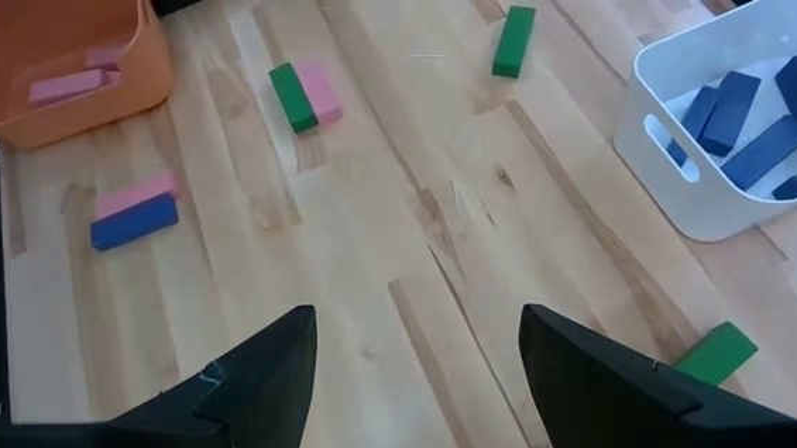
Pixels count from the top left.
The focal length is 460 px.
If the gripper were lined up over the bar-shaped block at (785, 135) but meant to reach the blue block at (138, 220), which way should it shift in the image, left or right? left
After spinning the image a full circle, would the green block at (724, 350) lie right or left of centre? right
After releasing the bar-shaped block at (785, 135), which way in the camera image should the wrist move to get to the green bar at (285, 82), left or right? left
To tow the green bar at (285, 82) over to the green block at (724, 350), which way should the robot drag it, right or left? right
Turn the image a quarter turn anticlockwise: which of the blue block at (138, 220) or the green bar at (285, 82) is then nearer the left-hand edge? the green bar
